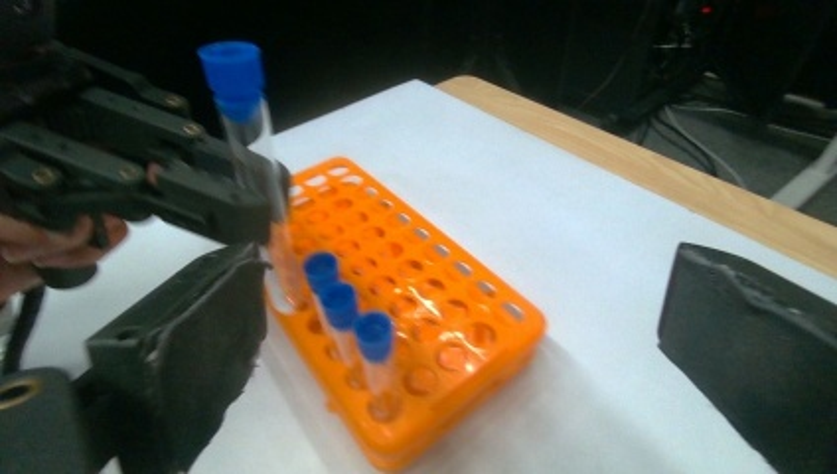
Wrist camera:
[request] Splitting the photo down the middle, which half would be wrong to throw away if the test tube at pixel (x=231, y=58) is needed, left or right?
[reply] left
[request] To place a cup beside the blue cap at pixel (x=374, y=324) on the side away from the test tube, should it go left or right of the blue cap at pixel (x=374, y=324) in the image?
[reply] right
